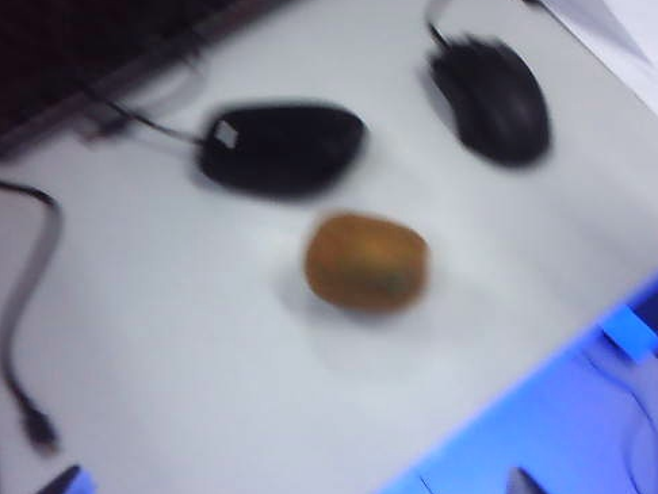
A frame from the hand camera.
- Measure how far the kiwi at (x=367, y=261) and the upside-down mouse at (x=279, y=148) are from each other.
A) 4.3 inches
B) 2.1 inches
C) 1.0 inches
D) 0.5 inches
- A) 4.3 inches
- the kiwi at (x=367, y=261) how wide
A) 0.9 inches
B) 1.5 inches
C) 2.6 inches
- C) 2.6 inches
- From where this photo was taken, how far away is the upside-down mouse at (x=279, y=148)?
A) 111.8 inches
B) 29.1 inches
C) 14.8 inches
D) 57.0 inches
- C) 14.8 inches
- The kiwi at (x=367, y=261) — depth?
A) 4.1 inches
B) 8.5 inches
C) 12.1 inches
D) 5.9 inches
- C) 12.1 inches
